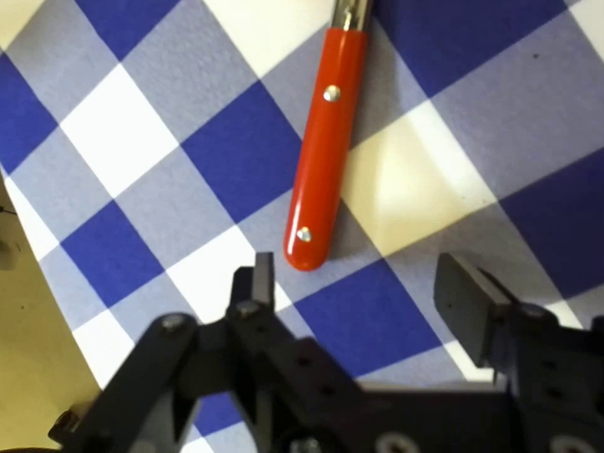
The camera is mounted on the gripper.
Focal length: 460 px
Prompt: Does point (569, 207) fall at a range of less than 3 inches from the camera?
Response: No

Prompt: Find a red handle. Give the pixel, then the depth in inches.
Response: (323, 145), 6 inches

